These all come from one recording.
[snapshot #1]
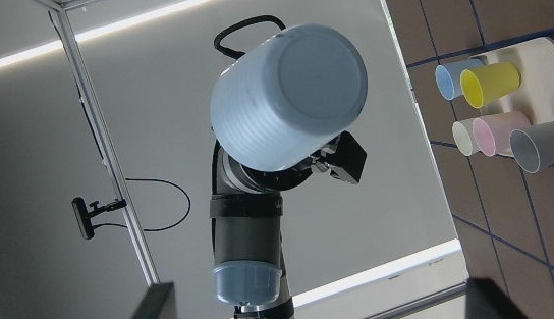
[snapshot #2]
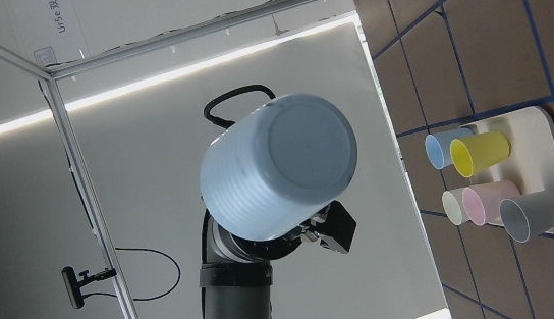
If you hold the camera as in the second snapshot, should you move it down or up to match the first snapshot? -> down
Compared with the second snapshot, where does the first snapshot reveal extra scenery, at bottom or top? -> bottom
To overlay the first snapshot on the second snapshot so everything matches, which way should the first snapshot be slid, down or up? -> down
